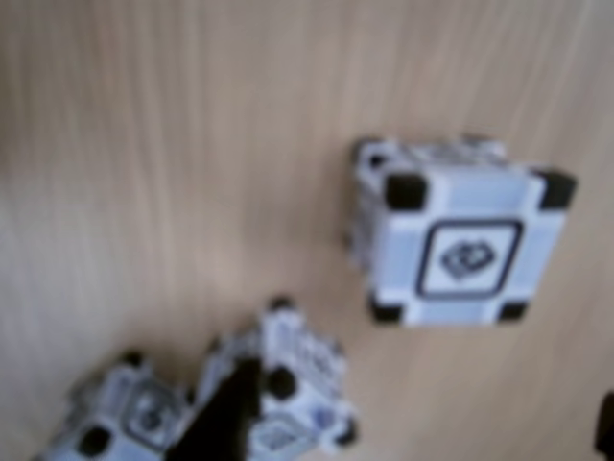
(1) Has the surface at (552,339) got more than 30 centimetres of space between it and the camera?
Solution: no
